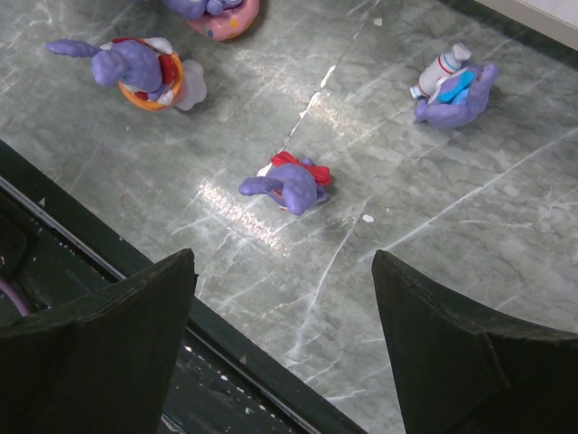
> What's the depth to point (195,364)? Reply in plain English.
29.6 centimeters.
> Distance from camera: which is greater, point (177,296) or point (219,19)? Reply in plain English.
That would be point (219,19).
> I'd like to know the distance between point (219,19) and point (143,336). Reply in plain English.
Best guess: 23.7 centimeters.
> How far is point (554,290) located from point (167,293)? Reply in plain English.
Estimated: 25.0 centimeters.
